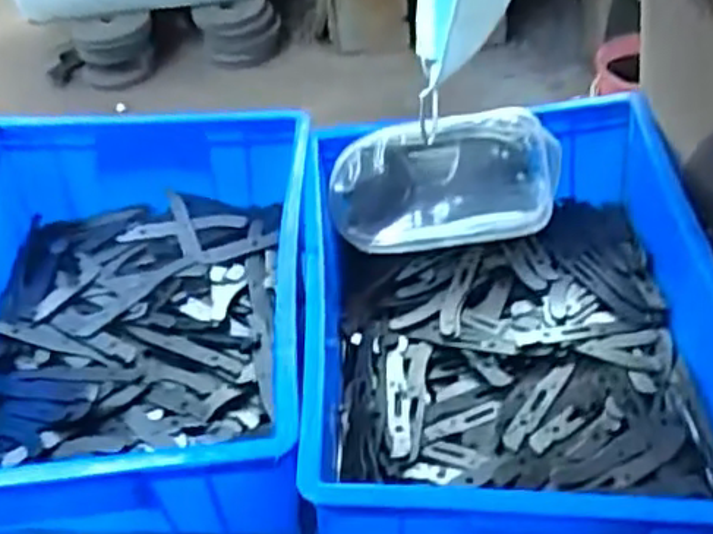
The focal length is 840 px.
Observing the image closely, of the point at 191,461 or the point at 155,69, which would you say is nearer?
the point at 191,461

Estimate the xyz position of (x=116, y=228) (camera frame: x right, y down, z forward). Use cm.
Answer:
(-23.1, -3.6, 81.2)

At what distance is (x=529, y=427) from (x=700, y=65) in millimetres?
301

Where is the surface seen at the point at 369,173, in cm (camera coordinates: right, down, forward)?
(1.2, -8.3, 75.0)

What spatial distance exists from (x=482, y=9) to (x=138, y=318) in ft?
1.29

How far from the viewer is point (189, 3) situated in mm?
2175

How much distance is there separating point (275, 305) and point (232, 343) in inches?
2.19

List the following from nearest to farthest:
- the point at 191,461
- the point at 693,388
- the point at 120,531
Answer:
the point at 191,461 < the point at 120,531 < the point at 693,388

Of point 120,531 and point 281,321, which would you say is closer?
point 120,531

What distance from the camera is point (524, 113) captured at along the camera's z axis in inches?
28.35

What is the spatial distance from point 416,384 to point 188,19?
1.76 meters

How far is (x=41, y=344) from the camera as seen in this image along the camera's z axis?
709 mm

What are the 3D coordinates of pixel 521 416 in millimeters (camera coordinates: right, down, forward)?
(121, 109, 608)

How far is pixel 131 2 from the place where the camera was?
7.099 ft

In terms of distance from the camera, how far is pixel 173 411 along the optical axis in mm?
648

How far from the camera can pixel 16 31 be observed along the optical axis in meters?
2.33

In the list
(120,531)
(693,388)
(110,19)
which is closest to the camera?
(120,531)

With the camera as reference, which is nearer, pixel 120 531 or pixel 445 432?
pixel 120 531

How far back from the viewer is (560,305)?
0.68 metres

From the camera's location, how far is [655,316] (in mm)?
663

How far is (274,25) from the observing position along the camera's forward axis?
219.1 cm

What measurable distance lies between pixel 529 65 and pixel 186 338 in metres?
1.65

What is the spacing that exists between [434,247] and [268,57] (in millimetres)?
1575
